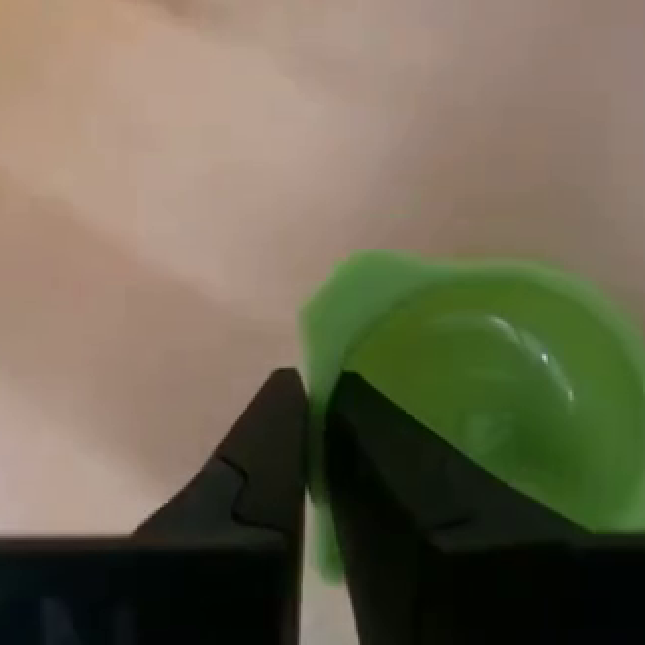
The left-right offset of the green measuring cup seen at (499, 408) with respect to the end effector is 1.2 inches right.
